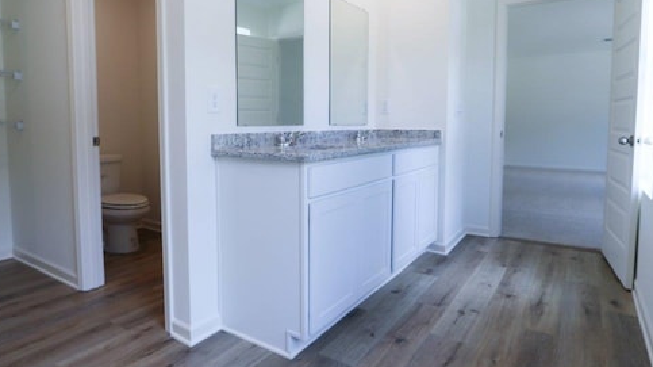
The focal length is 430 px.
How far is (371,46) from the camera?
139 inches

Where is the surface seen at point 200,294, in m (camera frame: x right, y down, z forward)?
(-0.60, 0.53, 2.05)

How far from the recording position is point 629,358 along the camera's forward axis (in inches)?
79.2

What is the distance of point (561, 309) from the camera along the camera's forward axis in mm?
2513

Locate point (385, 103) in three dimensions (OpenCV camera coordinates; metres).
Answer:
(0.50, -0.68, 3.67)

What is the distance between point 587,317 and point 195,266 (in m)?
2.08

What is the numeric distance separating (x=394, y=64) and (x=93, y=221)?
2.55 metres

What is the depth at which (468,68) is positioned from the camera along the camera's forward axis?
13.0 feet

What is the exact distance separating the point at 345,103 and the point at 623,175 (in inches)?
75.3

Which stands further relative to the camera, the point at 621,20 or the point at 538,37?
the point at 538,37

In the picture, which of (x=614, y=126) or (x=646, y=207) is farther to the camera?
(x=614, y=126)

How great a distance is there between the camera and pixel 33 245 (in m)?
2.95

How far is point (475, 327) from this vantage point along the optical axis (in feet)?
7.47

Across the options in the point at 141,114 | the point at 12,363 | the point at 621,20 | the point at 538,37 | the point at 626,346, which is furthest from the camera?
the point at 538,37

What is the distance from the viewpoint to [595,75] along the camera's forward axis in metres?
9.12

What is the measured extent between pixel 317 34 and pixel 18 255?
2700 millimetres

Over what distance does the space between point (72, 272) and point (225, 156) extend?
1.44 meters

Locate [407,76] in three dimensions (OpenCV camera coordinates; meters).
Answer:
(0.66, -0.88, 3.56)

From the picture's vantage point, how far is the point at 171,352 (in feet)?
6.35

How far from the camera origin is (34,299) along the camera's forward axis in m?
2.43

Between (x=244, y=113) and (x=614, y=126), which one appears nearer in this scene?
(x=244, y=113)

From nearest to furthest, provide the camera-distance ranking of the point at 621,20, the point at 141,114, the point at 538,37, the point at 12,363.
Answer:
1. the point at 12,363
2. the point at 621,20
3. the point at 141,114
4. the point at 538,37

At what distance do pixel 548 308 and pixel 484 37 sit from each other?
242cm
